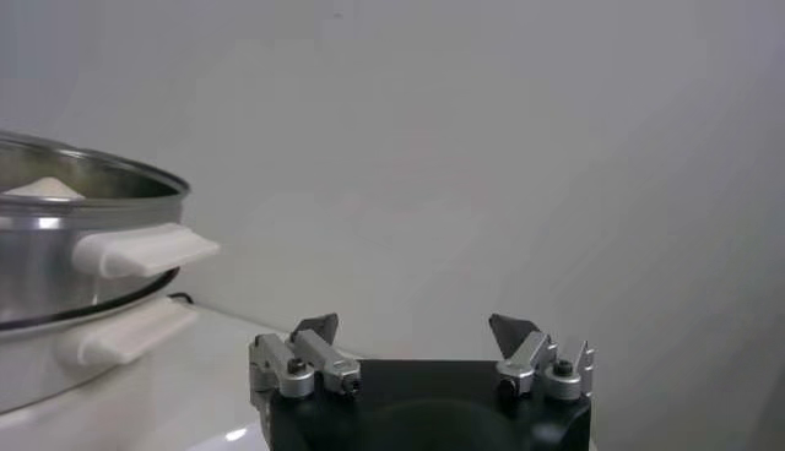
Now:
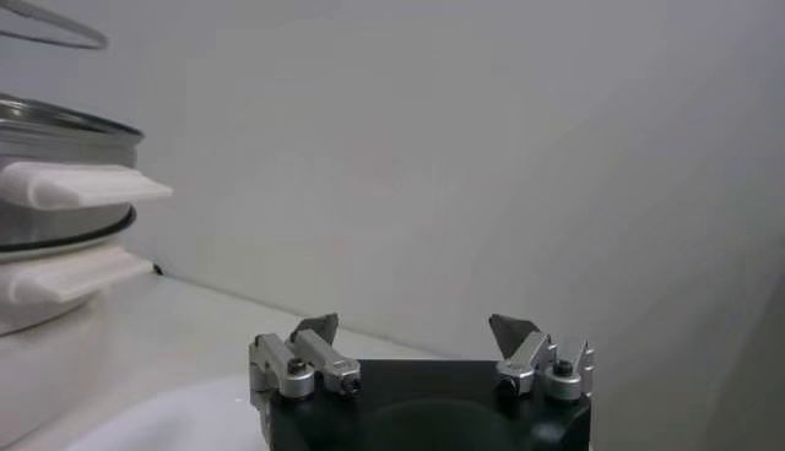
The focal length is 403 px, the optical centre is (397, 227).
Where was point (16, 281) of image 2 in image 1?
[84, 345]
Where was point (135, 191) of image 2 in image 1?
[189, 253]
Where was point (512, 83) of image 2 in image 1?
[537, 121]
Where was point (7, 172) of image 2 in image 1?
[82, 245]
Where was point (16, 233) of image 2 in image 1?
[84, 298]
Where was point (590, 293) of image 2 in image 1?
[616, 327]
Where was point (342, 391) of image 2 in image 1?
on the gripper
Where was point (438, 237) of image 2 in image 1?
[463, 270]
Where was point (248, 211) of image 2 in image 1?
[276, 243]
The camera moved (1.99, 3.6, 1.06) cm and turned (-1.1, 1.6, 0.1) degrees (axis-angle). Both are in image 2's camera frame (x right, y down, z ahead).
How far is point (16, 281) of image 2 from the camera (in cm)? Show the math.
In image 1: (84, 345)
Lens distortion: small
With the camera's turn undone = (84, 345) rotated by (1.1, -1.6, -0.1) degrees = (68, 340)
Shift in y = 340 - 281 = 59 px
Pixels from centre = 340 - 227 = 113 px
Depth = (focal length * move down - pixels from centre * move ahead) / shift = (403 * 3.6 - 113 * 1.06) / 59 = (1450.8 - 119.78) / 59 = 1331.02 / 59 = 22.6 cm
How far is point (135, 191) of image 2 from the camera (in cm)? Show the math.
In image 1: (189, 253)
Lens distortion: small
With the camera's turn undone = (189, 253) rotated by (1.1, -1.6, -0.1) degrees = (175, 246)
Shift in y = 246 - 191 = 55 px
Pixels from centre = 246 - 227 = 19 px
Depth = (focal length * move down - pixels from centre * move ahead) / shift = (403 * 3.6 - 19 * 1.06) / 55 = (1450.8 - 20.14) / 55 = 1430.66 / 55 = 26.0 cm
